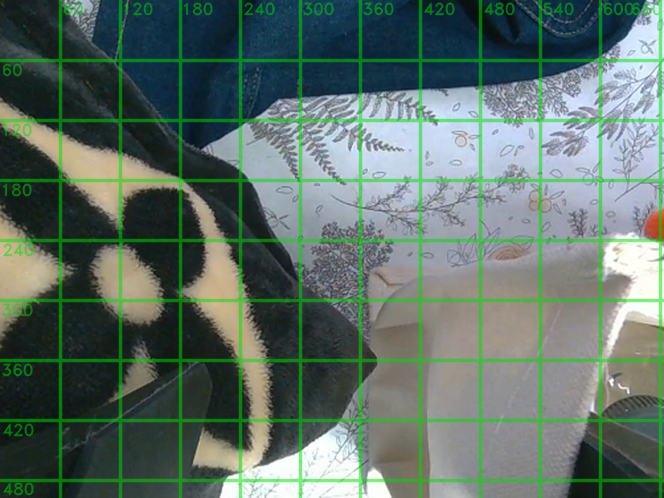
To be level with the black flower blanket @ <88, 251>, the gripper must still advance 2.2 cm.
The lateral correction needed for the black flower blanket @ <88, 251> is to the left.
